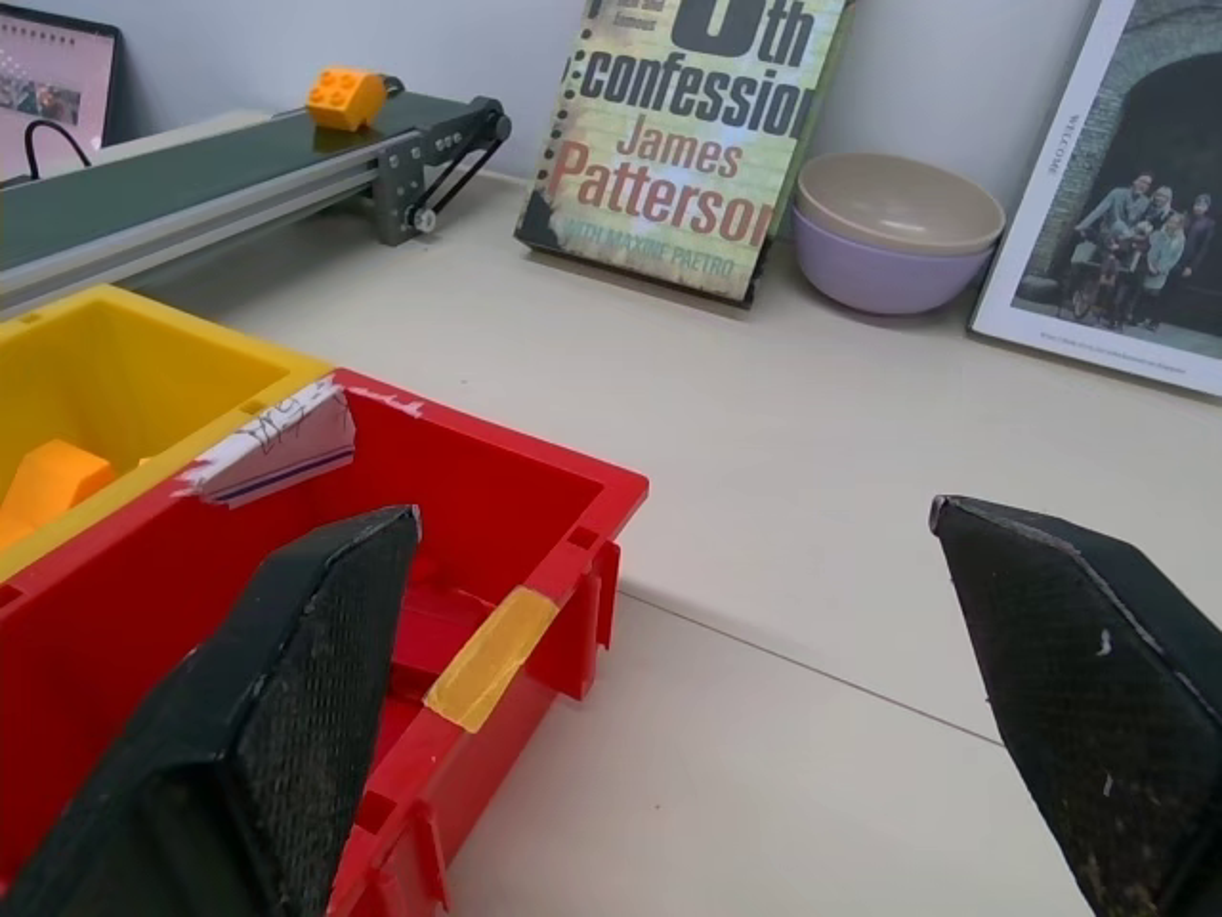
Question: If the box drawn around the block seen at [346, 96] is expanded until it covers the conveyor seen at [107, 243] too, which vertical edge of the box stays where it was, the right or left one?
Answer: right

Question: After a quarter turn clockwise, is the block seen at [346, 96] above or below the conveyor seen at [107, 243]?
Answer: below

